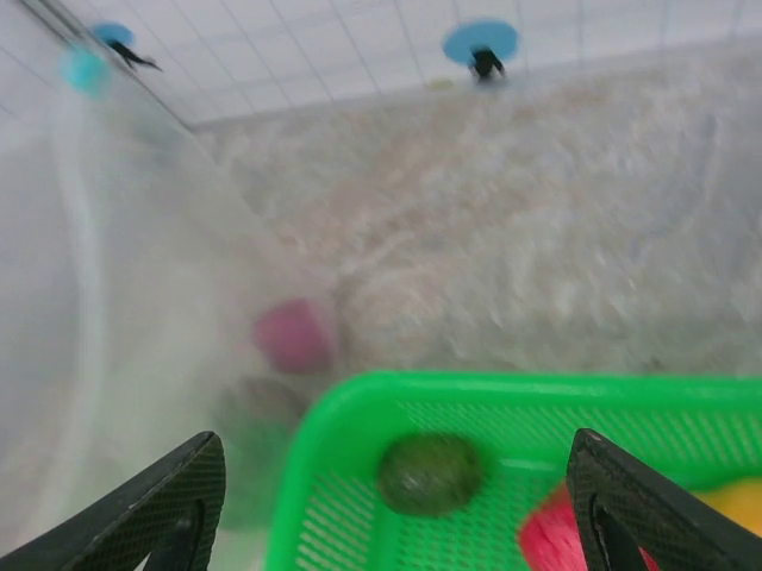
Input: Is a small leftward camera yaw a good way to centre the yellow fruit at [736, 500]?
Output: no
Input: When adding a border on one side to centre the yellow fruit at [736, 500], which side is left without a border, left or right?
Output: left
